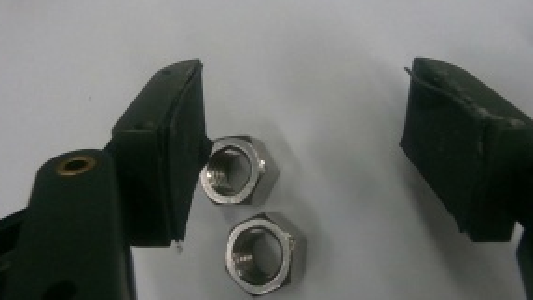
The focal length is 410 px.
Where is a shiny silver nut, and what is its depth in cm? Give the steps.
Pixel: (265, 248)
Edge pixels: (227, 269), (302, 237)
Span in the image = sqrt((302 - 227)**2 + (269 - 237)**2) = 82 px
True span ~ 2.3 cm
Depth = focal length * true span / span in the image = 410 * 2.3 / 82 = 11.5 cm
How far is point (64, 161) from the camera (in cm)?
7.1
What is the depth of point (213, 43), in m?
0.148
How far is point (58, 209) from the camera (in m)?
0.061
